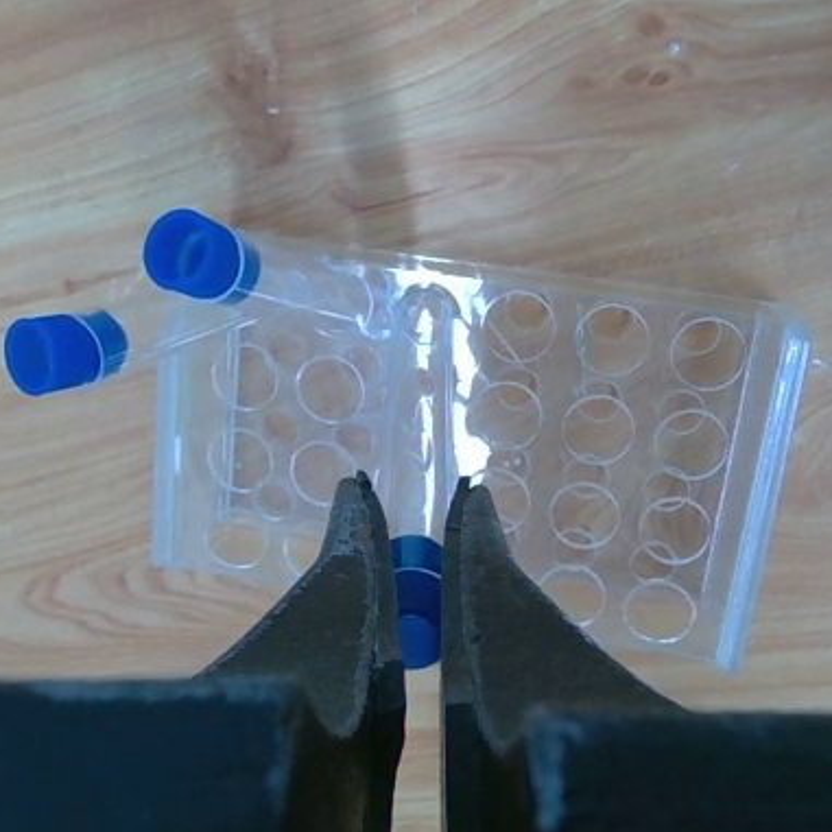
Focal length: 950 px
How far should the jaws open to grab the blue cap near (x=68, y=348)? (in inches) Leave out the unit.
0.5
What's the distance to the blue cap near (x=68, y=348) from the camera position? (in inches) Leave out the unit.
5.9
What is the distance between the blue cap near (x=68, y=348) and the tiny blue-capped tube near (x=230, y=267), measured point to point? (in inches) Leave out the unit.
1.2
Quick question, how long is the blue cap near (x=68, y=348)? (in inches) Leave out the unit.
0.8
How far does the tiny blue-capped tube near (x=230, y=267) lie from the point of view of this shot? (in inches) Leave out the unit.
5.9
